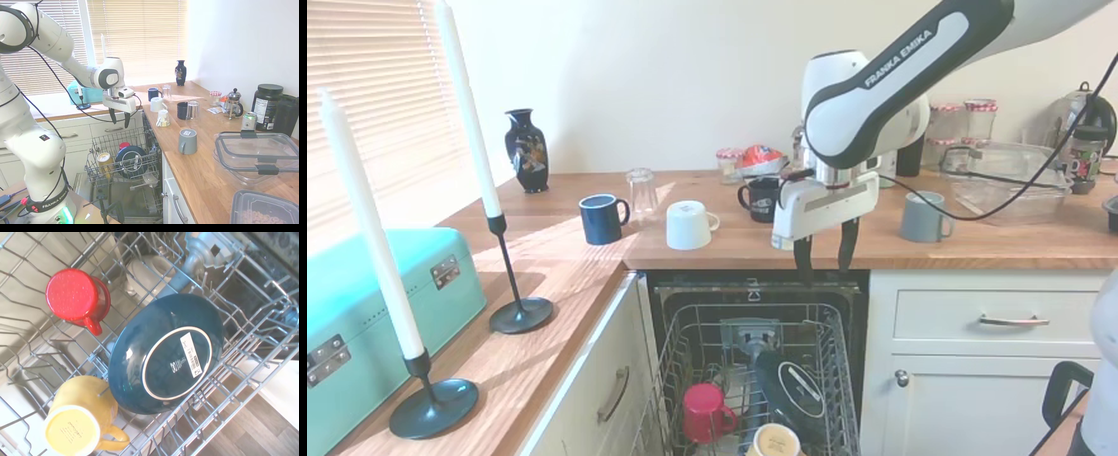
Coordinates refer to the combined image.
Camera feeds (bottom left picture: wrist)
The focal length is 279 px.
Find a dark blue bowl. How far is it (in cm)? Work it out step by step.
Location: (167, 353)
Edges: (117, 402), (211, 303)
Span in the image = √((211 - 117)² + (402 - 303)²) = 137 px
True span ≈ 19.9 cm
Distance = focal length × true span / span in the image = 279 × 19.9 / 137 = 40.5 cm
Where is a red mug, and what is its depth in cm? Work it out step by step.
Location: (77, 296)
Edges: (68, 321), (90, 276)
Span in the image = √((90 - 68)² + (321 - 276)²) = 50 px
True span ≈ 7.6 cm
Distance = focal length × true span / span in the image = 279 × 7.6 / 50 = 42.4 cm
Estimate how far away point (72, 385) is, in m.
0.446
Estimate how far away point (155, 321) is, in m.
0.374
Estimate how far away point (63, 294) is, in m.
0.421
